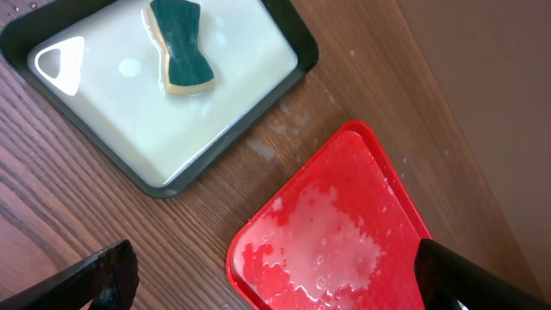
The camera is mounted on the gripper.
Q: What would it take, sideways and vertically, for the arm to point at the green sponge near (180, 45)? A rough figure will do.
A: Left: 98 millimeters, up: 49 millimeters.
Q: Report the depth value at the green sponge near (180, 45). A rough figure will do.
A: 284 millimeters.
